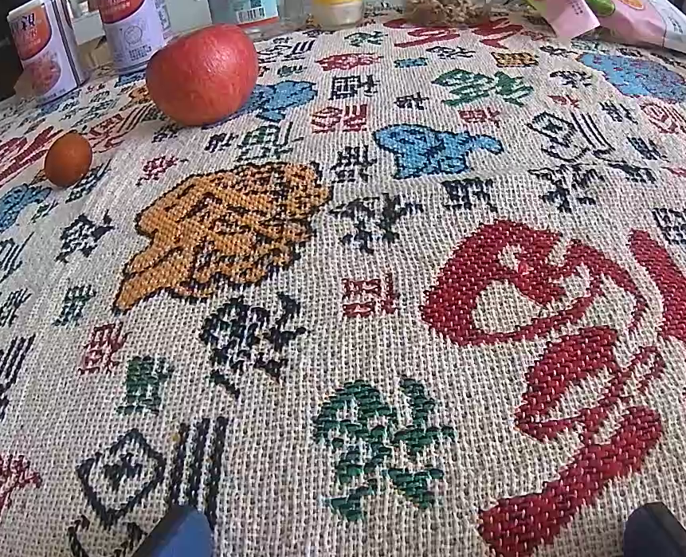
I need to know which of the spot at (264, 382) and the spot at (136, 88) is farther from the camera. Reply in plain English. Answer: The spot at (136, 88) sits farther back.
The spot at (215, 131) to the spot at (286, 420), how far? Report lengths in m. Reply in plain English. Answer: About 0.20 m.
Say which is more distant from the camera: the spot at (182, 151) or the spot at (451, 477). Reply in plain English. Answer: Farther: the spot at (182, 151)
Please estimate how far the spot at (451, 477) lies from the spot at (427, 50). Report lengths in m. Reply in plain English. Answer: Best guess: 0.32 m.
